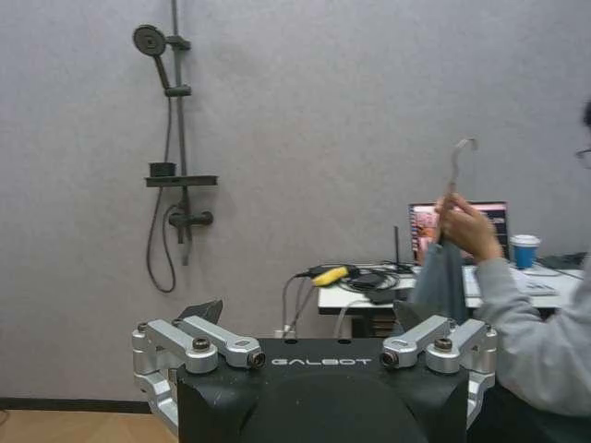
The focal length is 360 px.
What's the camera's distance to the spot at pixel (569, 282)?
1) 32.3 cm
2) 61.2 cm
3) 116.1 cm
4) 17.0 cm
3
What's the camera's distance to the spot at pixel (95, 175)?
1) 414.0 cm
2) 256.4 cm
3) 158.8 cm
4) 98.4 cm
3
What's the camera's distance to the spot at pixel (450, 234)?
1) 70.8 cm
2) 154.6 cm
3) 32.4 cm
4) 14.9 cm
1
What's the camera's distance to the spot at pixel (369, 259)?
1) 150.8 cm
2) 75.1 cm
1
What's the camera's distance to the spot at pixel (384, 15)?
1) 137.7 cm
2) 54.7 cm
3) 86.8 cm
1
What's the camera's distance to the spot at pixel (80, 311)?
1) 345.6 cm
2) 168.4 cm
2
